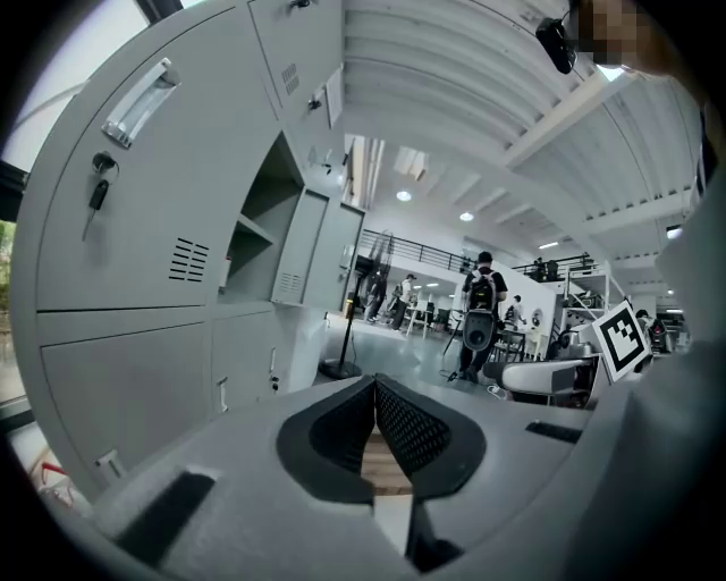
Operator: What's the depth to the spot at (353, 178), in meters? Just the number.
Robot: 4.98
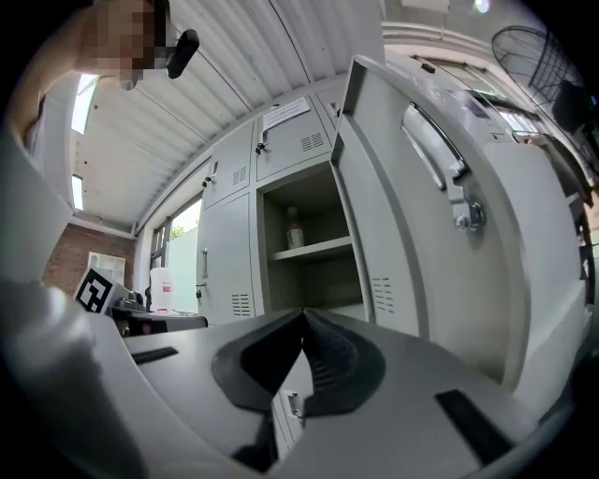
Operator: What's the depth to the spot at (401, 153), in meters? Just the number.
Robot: 0.13
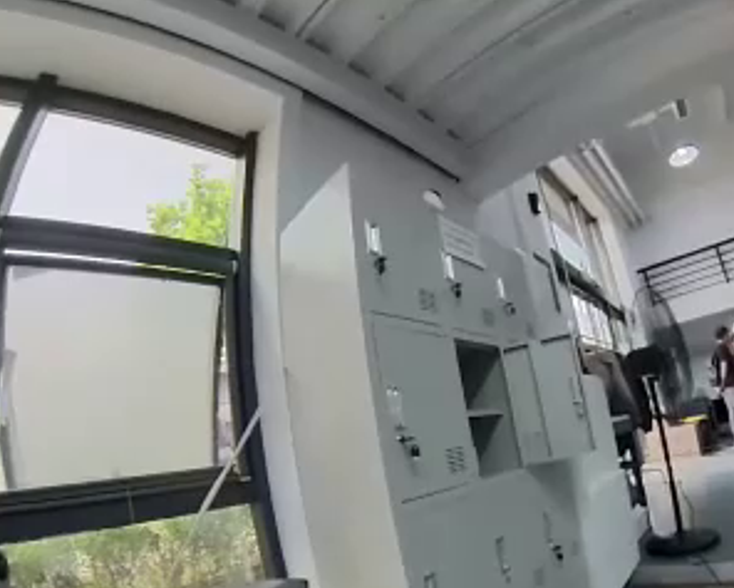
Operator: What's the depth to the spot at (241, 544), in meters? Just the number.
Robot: 1.15
